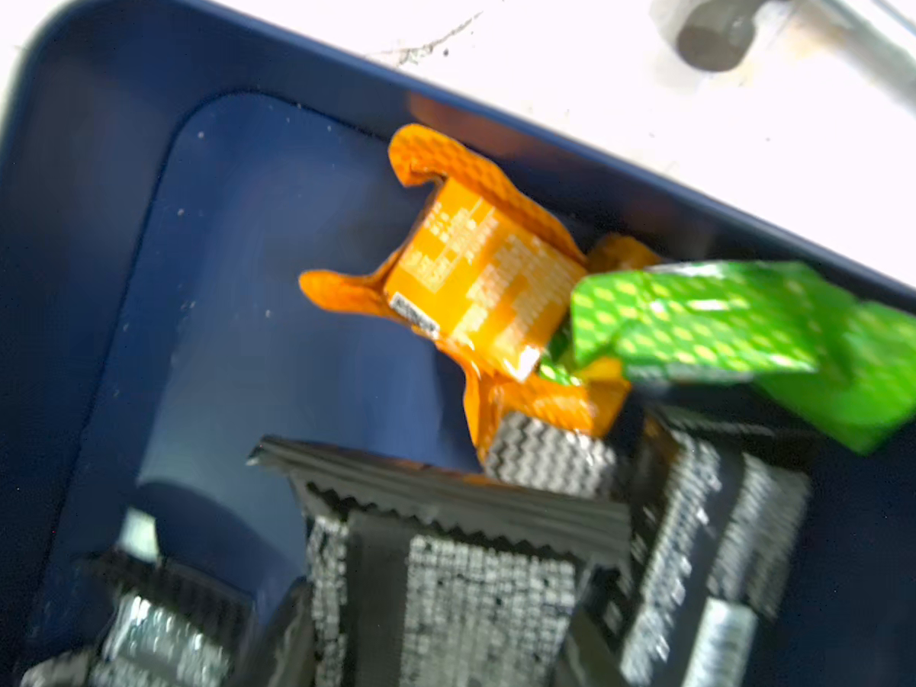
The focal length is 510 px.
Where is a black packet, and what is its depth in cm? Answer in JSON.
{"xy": [692, 606], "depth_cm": 11.8}
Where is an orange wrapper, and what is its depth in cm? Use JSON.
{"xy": [478, 279], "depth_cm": 12.2}
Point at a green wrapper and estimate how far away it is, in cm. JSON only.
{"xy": [844, 358], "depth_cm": 9.8}
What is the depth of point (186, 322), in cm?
13.9
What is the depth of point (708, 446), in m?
0.116
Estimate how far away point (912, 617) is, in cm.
10.1
